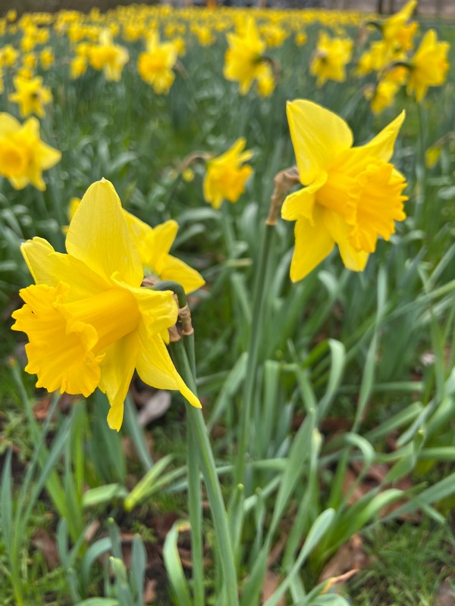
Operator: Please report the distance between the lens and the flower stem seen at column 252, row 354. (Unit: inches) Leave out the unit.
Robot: 16.9
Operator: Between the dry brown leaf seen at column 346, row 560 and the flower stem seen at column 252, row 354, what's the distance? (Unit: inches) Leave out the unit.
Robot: 7.1
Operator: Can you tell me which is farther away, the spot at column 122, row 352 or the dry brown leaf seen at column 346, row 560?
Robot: dry brown leaf seen at column 346, row 560
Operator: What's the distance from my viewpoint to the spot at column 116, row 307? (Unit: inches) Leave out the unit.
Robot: 12.3
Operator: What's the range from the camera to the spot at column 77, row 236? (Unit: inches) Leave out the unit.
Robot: 12.4
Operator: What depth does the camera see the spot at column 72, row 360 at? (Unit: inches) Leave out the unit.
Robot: 12.5
